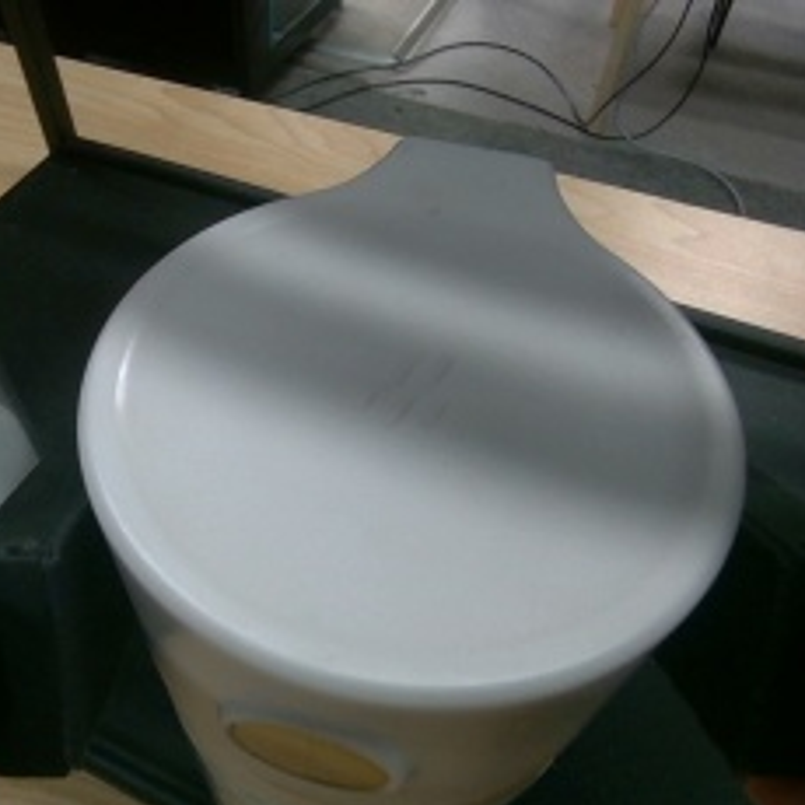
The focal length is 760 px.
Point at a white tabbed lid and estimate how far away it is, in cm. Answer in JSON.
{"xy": [411, 435], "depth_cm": 5.5}
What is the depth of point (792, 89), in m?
1.549
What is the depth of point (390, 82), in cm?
158.4
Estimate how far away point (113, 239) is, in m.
0.283
